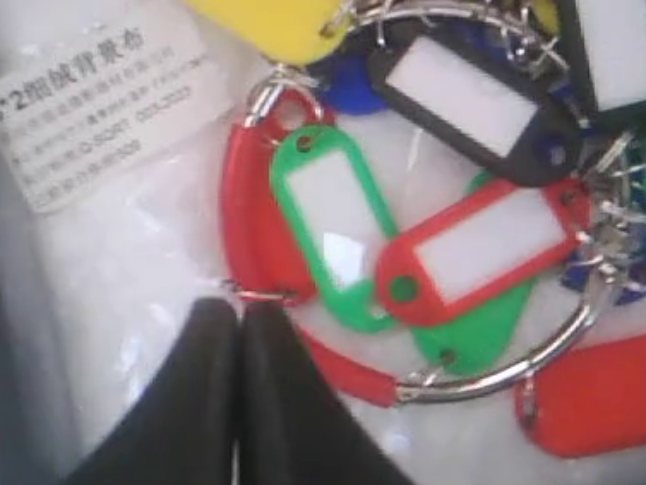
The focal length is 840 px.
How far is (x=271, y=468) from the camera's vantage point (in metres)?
0.080

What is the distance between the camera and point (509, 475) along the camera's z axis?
0.709ft

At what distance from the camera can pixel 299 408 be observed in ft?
0.297

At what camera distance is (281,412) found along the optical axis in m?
0.090

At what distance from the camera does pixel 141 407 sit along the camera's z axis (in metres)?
0.089

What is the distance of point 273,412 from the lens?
9.0cm

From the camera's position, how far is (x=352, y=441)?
87mm

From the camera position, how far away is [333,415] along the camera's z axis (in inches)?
3.57

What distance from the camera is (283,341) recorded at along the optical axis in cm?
10.5
